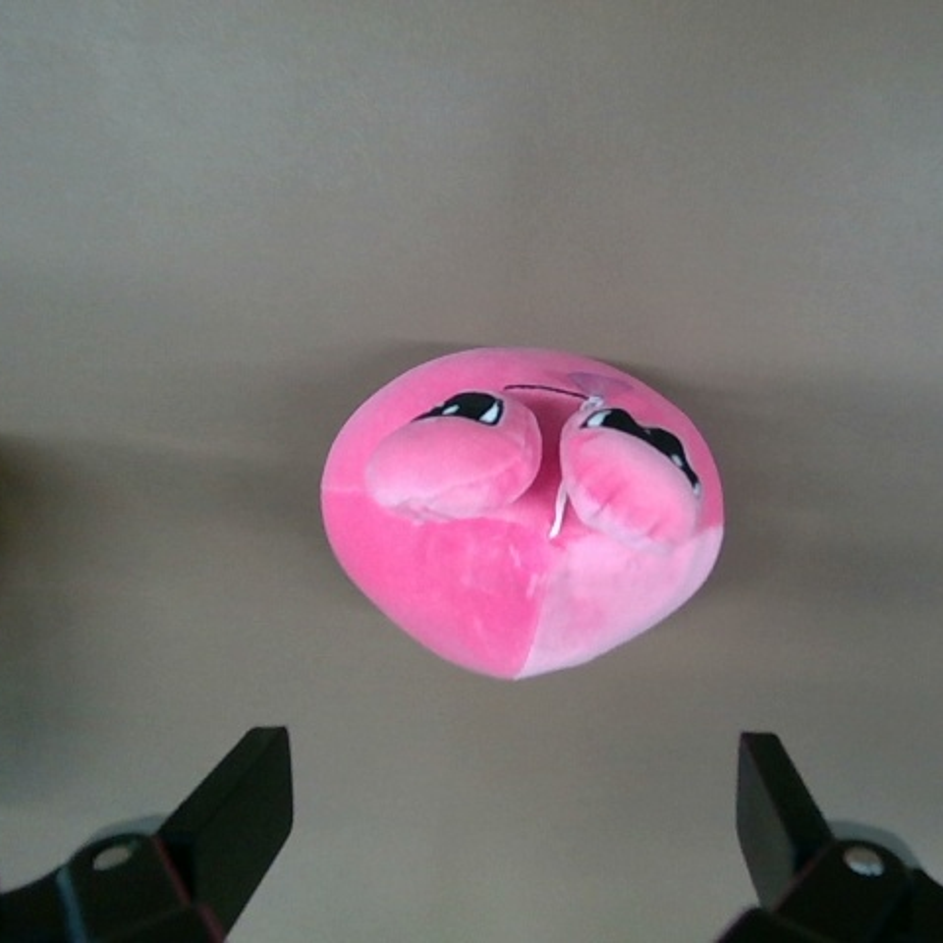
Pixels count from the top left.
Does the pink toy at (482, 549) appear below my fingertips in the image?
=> No.
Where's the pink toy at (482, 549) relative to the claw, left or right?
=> Left.
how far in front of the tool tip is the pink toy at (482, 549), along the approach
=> Approx. 5.0 in.
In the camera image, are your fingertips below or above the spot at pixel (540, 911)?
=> Above.
